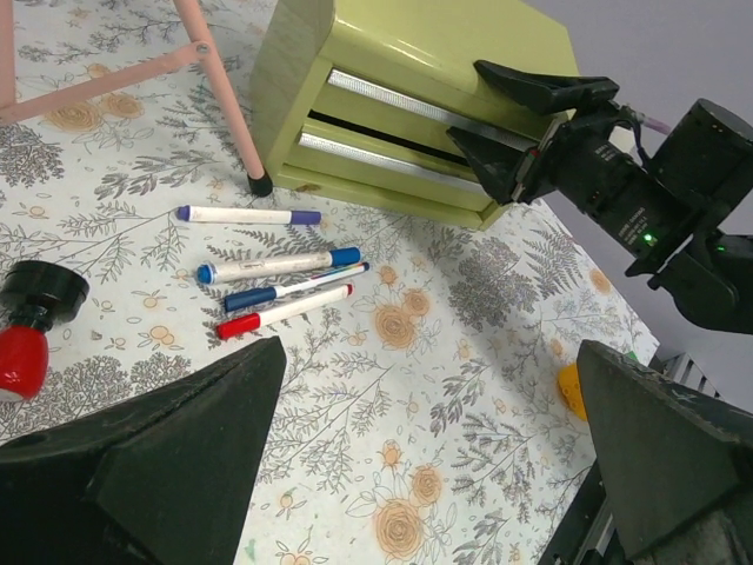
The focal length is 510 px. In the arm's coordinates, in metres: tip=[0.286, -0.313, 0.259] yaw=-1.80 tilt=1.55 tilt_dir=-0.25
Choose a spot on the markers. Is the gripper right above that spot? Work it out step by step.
Markers: at (270, 266)
Spot straight below the gripper: (219, 524)
Gap right in the picture ≈ -0.013 m, after correcting for the viewing angle (in raw pixels, the point is right of the landing spot)
Gap up in the picture ≈ 0.191 m
Picture right, in the arm's axes = (cos(yaw), sin(yaw)) = (cos(-1.80), sin(-1.80)) = (-0.227, -0.974)
Picture up, in the arm's axes = (-sin(yaw), cos(yaw)) = (0.974, -0.227)
Move = gap right × picture right + gap up × picture up = -0.013 × (-0.227, -0.974) + 0.191 × (0.974, -0.227) = (0.189, -0.031) m
Target = tip + move = (0.286, -0.313) + (0.189, -0.031) = (0.475, -0.344) m
Length of the move = √(0.189² + (-0.031)²) = 0.192 m
Lined up (within 0.02 m)? 0.192 ≥ 0.02, so no
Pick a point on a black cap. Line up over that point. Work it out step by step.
Black cap: at (44, 288)
Spot straight below the gripper: (219, 524)
Gap right in the picture ≈ -0.137 m
Gap up in the picture ≈ 0.103 m
Picture right, in the arm's axes = (cos(yaw), sin(yaw)) = (cos(-1.80), sin(-1.80)) = (-0.227, -0.974)
Picture up, in the arm's axes = (-sin(yaw), cos(yaw)) = (0.974, -0.227)
Move = gap right × picture right + gap up × picture up = -0.137 × (-0.227, -0.974) + 0.103 × (0.974, -0.227) = (0.131, 0.110) m
Target = tip + move = (0.286, -0.313) + (0.131, 0.110) = (0.417, -0.203) m
Length of the move = √(0.131² + 0.110²) = 0.171 m
Lined up already (within 0.02 m)? 0.171 ≥ 0.02, so no
